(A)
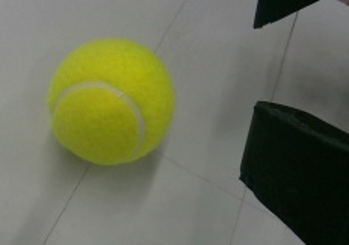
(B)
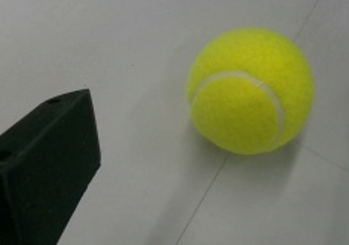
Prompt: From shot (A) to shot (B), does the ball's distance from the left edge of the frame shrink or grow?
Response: grow

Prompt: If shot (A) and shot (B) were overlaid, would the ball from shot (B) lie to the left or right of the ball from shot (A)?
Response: right

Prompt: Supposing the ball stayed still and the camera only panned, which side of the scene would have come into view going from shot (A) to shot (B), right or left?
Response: left

